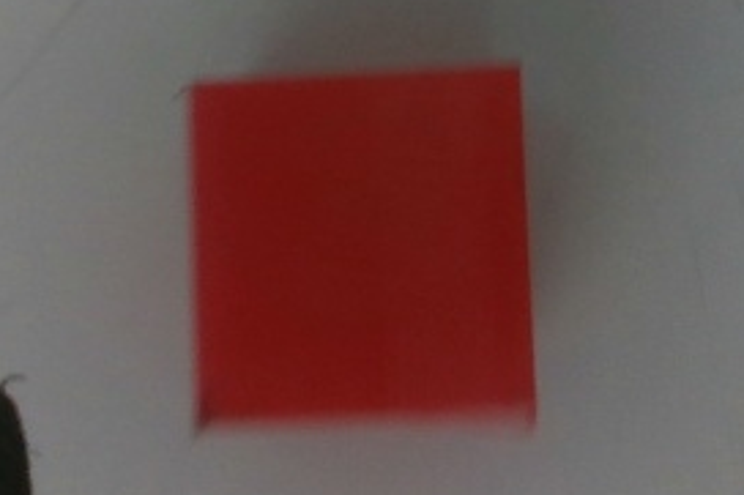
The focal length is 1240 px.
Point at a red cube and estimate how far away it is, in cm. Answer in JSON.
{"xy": [356, 170], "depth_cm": 18.2}
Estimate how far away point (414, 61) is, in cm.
23.9
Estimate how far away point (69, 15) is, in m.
0.241
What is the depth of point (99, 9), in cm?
24.1
